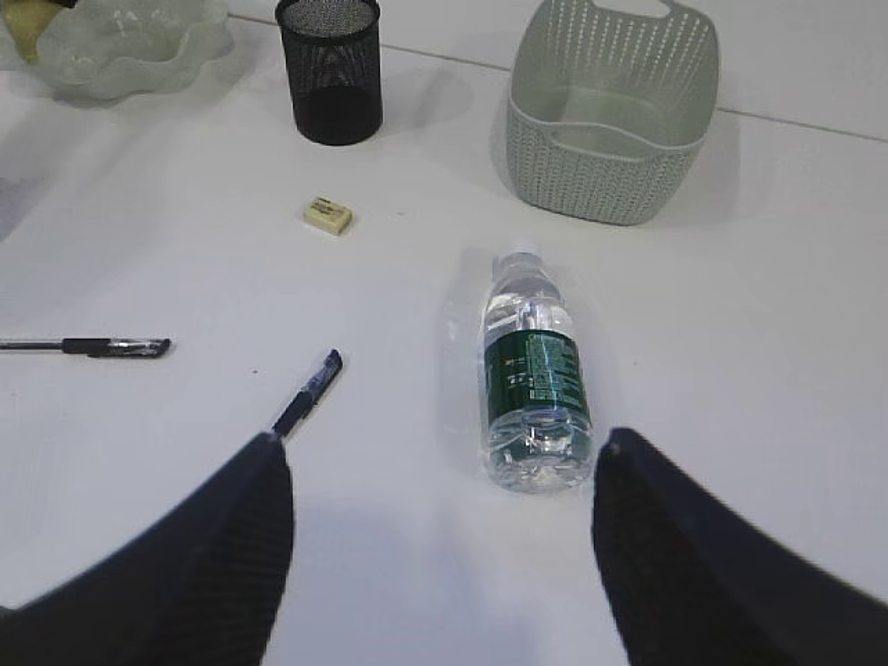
The bottle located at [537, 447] — left of the gripper or not? (yes/no)

no

How far should the end effector advance along its axis to be level with the bottle? Give it in mm. No need to be exact.

208

